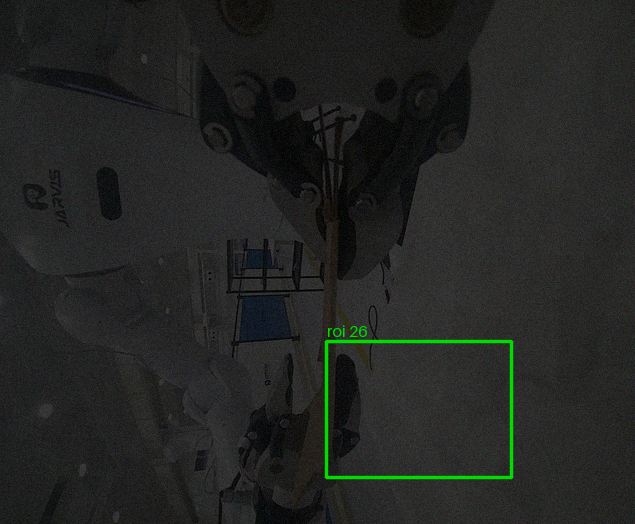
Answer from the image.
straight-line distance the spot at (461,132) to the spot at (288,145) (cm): 5.4
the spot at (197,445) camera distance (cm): 458.2
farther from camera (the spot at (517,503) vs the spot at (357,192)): spot at (517,503)
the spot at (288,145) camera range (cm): 7.9
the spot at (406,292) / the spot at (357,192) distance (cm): 36.3
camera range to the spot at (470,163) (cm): 28.4
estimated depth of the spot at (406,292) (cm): 41.8
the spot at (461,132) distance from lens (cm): 7.0
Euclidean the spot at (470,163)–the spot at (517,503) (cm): 36.9
